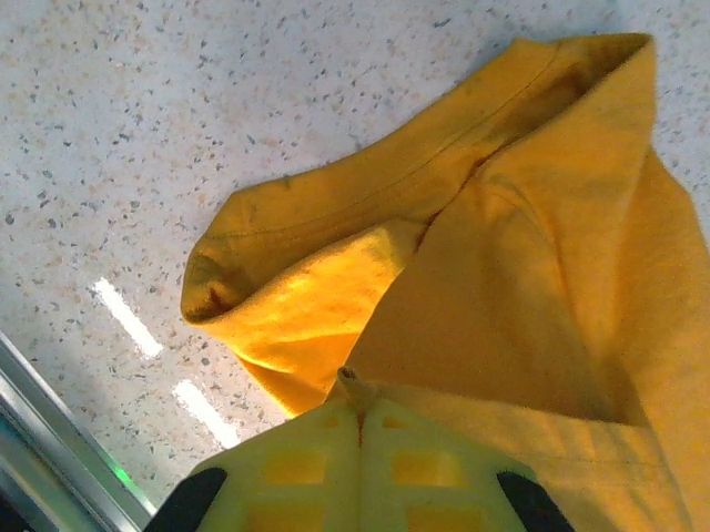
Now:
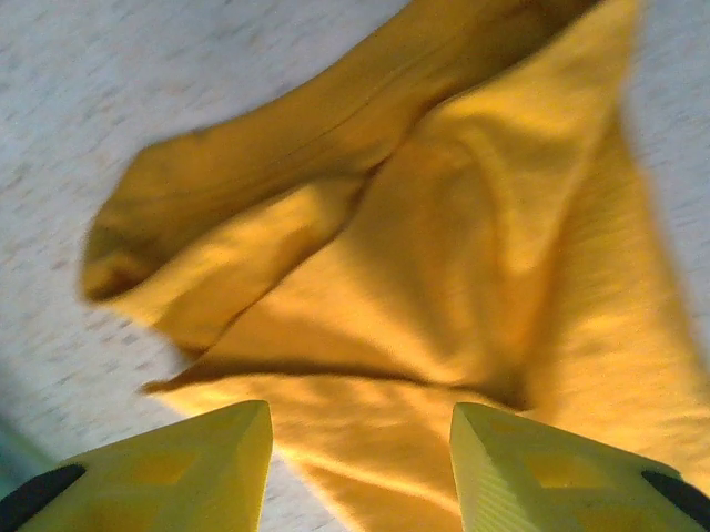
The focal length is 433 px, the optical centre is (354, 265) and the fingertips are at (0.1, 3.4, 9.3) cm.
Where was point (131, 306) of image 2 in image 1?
[223, 328]
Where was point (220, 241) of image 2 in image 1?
[304, 272]
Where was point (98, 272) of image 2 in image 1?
[197, 295]
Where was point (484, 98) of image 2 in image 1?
[529, 148]
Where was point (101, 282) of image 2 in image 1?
[199, 304]
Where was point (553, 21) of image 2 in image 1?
[584, 88]
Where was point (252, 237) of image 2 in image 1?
[330, 270]
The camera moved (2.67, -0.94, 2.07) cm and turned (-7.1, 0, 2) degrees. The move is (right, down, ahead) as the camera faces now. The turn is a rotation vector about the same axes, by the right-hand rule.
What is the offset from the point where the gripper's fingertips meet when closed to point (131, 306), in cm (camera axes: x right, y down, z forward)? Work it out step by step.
Same point in image 1: (223, 328)
Lens distortion: small
Without the rotation = (223, 328) rotated by (7.1, 0, -2) degrees = (226, 278)
Shift in x = 226 − 131 = 95 px
Pixels from centre = 226 − 354 = -128 px
Depth = (focal length × move right − pixels from centre × move ahead) ÷ shift = (433 × 2.67 − (-128) × 2.07) ÷ 95 = (1156.11 − (-264.96)) ÷ 95 = 1421.07 ÷ 95 = 15.0 cm
Right of the camera = (x − centre x) × depth ÷ focal length = (131 − 354) × 15.0 ÷ 433 = -7.7 cm
Down from the camera = (y − centre y) × depth ÷ focal length = (306 − 265) × 15.0 ÷ 433 = 1.4 cm
From the fingertips = (right, down, depth) − fingertips = (-7.7, 1.4, 15.0) − (0.1, 3.4, 9.3) = (-7.8, -2.0, 5.7) cm
Between the fingers? no
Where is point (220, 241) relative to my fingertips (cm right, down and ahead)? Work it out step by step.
Same point in image 1: (304, 272)
Lens distortion: small
Without the rotation = (304, 272) rotated by (7.1, 0, -2) degrees = (303, 220)
Shift in x = 303 − 220 = 83 px
Pixels from centre = 303 − 354 = -51 px
Depth = (focal length × move right − pixels from centre × move ahead) ÷ shift = (433 × 2.67 − (-51) × 2.07) ÷ 83 = (1156.11 − (-105.57)) ÷ 83 = 1261.68 ÷ 83 = 15.2 cm
Right of the camera = (x − centre x) × depth ÷ focal length = (220 − 354) × 15.2 ÷ 433 = -4.7 cm
Down from the camera = (y − centre y) × depth ÷ focal length = (241 − 265) × 15.2 ÷ 433 = -0.8 cm
From the fingertips = (right, down, depth) − fingertips = (-4.7, -0.8, 15.2) − (0.1, 3.4, 9.3) = (-4.8, -4.2, 5.9) cm
Between the fingers? no
